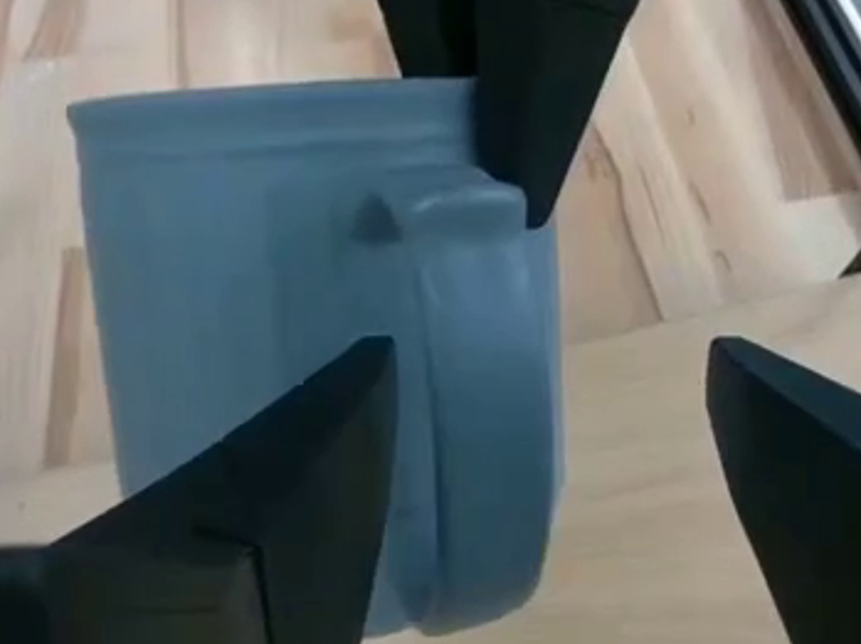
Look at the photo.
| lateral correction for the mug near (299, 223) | left by 4 cm |
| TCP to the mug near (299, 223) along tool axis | 1 cm |
